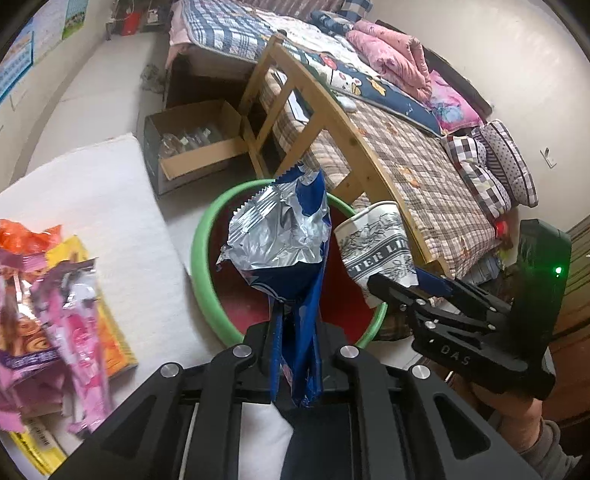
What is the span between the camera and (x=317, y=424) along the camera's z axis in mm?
195

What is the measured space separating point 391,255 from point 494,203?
149.3 cm

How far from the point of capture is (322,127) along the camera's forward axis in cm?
43.2

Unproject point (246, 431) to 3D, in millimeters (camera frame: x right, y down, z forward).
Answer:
(-49, 186, 169)

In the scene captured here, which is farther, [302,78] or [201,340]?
[302,78]

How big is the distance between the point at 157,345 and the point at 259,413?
0.120 m

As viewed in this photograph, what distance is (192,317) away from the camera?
20.4 centimetres

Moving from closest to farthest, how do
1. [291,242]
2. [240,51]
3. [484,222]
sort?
[291,242], [240,51], [484,222]

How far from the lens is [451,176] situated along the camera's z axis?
3.453 feet

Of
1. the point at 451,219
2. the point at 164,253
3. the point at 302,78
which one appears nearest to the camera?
the point at 164,253

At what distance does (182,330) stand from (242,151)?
2.068 feet

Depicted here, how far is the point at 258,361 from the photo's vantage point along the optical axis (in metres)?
0.074

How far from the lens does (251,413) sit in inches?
7.15

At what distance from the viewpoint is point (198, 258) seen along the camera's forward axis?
0.651 ft

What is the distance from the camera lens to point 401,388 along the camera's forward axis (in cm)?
6.1

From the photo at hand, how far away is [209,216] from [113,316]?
0.143m

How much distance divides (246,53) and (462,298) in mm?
810

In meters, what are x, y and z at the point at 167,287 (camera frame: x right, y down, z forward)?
(-0.128, 0.047, 0.205)

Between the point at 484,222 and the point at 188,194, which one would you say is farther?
the point at 484,222

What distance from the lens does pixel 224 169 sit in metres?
0.848

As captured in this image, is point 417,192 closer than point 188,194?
Yes

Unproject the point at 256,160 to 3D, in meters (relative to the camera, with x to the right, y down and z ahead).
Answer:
(-0.117, -0.241, 0.680)

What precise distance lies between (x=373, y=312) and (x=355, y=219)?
0.469 feet
